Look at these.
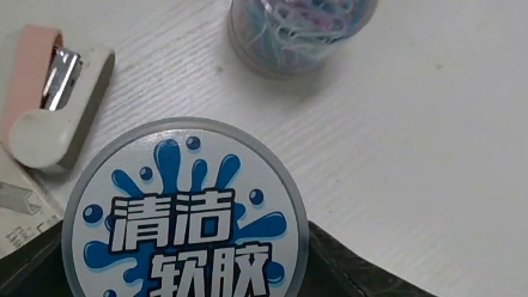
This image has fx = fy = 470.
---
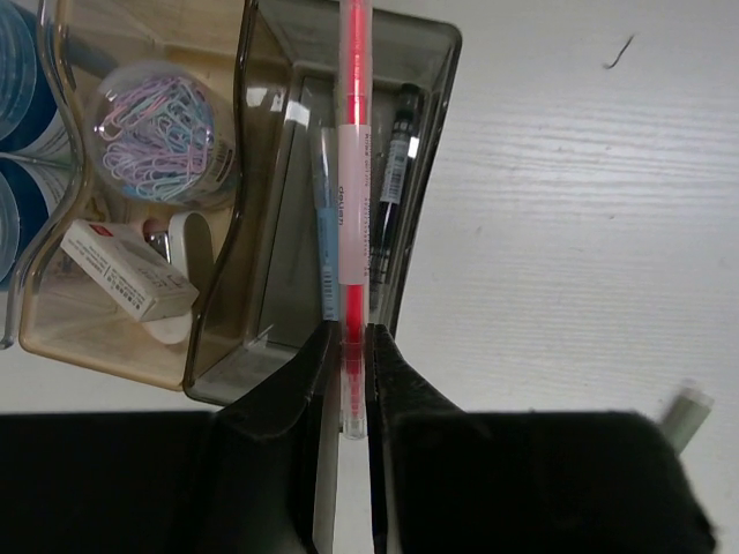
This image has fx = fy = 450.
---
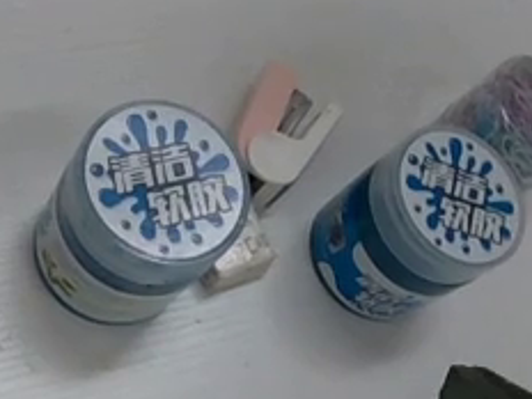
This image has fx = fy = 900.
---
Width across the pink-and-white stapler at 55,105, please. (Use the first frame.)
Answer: My estimate is 3.8 cm.
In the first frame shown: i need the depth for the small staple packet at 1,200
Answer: I'd estimate 20.8 cm.
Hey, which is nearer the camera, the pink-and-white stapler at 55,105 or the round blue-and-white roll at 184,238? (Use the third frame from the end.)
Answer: The nearer one is the round blue-and-white roll.
